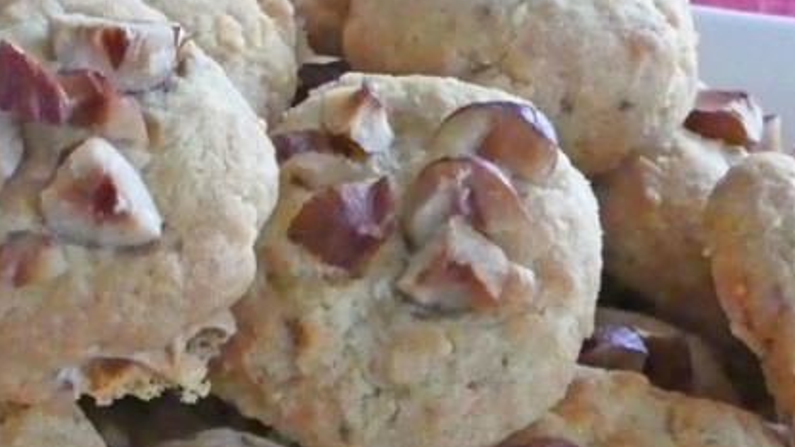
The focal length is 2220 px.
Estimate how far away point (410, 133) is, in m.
0.27
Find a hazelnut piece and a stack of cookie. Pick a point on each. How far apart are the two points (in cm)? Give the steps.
Hazelnut piece: at (500, 137), depth ≈ 26.0 cm
Stack of cookie: at (345, 344), depth ≈ 25.6 cm
Offset across the image ≈ 3.1 cm
Depth offset = 26.0 - 25.6 = 0.4 cm
Total distance = √(offset across the image² + depth offset²) = √(3.1² + 0.4²) = 3.1 cm
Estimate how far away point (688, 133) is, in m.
0.29
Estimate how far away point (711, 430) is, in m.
0.27
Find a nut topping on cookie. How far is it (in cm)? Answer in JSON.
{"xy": [117, 48], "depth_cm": 25.1}
